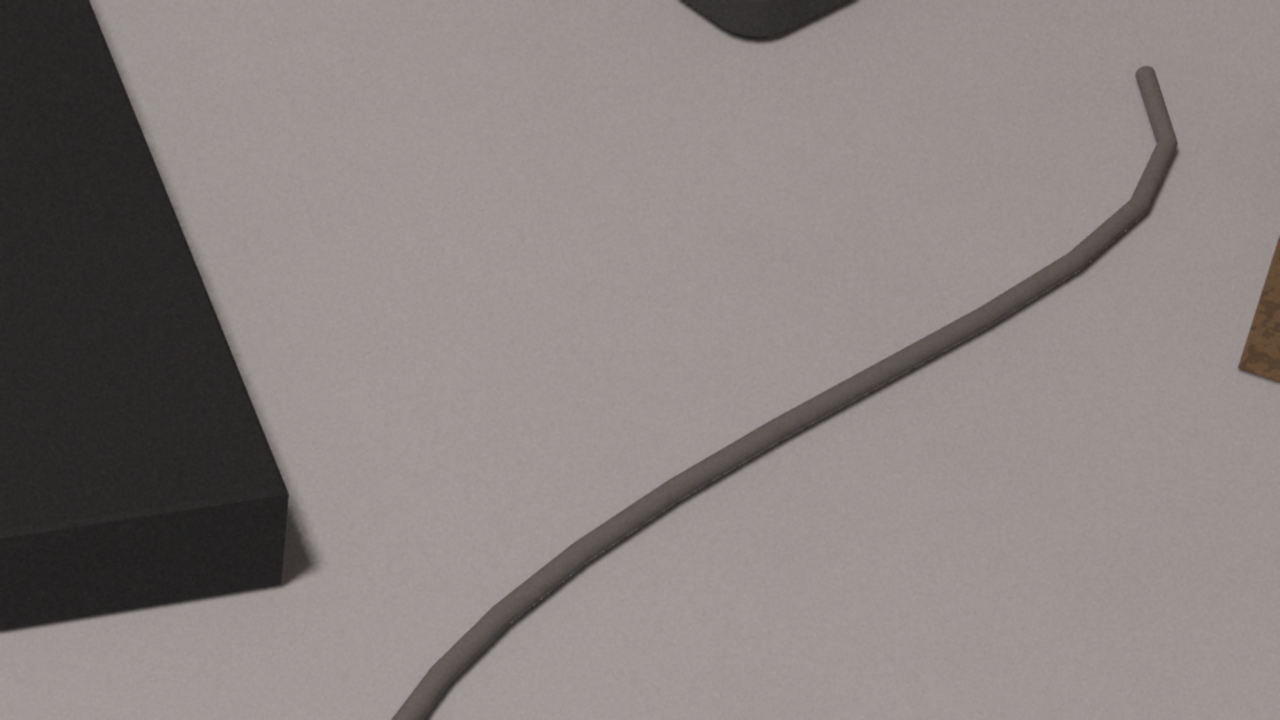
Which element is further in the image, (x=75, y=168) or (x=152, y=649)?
(x=75, y=168)

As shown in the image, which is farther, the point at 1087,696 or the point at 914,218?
the point at 914,218

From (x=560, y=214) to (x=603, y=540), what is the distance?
84 millimetres

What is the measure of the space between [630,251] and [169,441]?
0.11m

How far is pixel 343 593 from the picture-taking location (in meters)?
0.54

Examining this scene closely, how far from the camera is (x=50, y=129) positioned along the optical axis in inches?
23.03

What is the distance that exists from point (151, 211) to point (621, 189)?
0.09 meters

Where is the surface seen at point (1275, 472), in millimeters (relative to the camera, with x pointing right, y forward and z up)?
(105, 591, -19)

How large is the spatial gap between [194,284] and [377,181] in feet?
0.22

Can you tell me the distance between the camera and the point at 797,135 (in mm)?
644

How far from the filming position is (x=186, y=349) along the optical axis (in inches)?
21.61

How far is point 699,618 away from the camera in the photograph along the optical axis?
54.9 cm

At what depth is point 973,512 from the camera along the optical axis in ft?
1.89

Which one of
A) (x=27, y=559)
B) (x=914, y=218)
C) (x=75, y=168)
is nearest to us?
(x=27, y=559)

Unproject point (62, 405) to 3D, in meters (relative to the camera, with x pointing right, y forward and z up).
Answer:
(-0.086, 0.536, -0.007)

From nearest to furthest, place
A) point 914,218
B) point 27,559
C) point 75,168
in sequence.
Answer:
point 27,559
point 75,168
point 914,218

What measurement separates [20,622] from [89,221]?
74 mm

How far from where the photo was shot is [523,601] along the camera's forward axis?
21.33 inches

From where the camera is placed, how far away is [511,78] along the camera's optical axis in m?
0.65

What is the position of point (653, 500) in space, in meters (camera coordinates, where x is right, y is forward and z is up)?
(0.002, 0.562, -0.022)

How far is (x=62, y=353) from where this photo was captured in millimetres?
545

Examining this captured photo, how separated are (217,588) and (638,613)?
0.06 meters
